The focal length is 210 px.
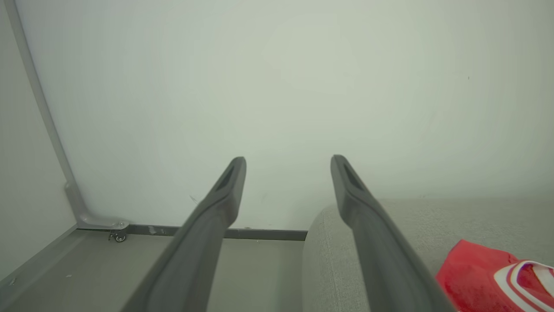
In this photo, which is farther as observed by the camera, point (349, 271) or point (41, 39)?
point (41, 39)

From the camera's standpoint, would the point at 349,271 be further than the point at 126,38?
No

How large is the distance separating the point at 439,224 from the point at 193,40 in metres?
0.74

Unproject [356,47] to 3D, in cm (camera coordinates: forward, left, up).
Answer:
(58.6, -22.0, 29.6)

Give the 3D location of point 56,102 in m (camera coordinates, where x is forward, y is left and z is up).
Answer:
(0.735, 0.783, 0.188)

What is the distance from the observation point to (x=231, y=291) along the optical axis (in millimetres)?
676

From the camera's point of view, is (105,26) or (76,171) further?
(76,171)

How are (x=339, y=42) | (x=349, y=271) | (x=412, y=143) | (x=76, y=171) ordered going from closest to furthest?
(x=349, y=271) → (x=339, y=42) → (x=412, y=143) → (x=76, y=171)

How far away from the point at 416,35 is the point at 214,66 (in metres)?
0.56

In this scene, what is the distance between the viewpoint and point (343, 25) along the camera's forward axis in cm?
56.8

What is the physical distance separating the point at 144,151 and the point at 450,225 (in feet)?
2.93

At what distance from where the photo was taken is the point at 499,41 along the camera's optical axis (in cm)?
54.0

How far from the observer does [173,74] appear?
2.179 feet

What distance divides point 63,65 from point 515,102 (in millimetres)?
1414

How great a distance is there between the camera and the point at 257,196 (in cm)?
80.7

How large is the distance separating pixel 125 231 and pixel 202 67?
2.486 ft

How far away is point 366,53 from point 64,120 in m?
1.05

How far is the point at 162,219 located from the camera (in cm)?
89.2

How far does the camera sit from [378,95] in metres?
0.63

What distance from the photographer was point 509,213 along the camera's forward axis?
39.8cm

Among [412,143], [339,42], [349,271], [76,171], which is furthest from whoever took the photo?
[76,171]

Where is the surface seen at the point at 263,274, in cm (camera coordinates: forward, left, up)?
(72.8, 4.4, -40.1)

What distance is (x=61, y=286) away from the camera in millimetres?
685
